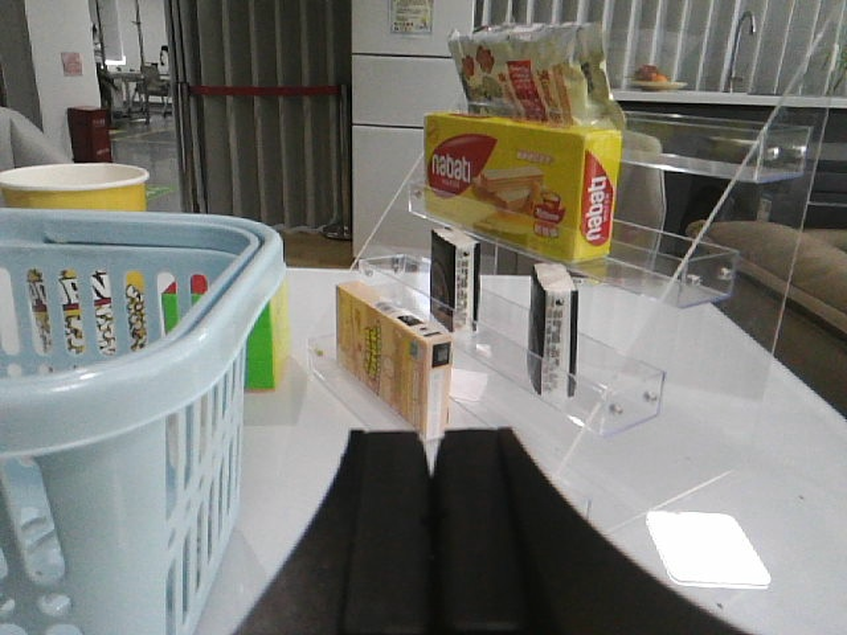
**Question:** I'm curious how wide the yellow box at 527,184 is. Tell me briefly.
**Answer:** That'd be about 92 mm.

**Question:** what depth is the yellow box at 527,184 at
Tell me briefly.
**Answer:** Roughly 488 mm from the viewpoint.

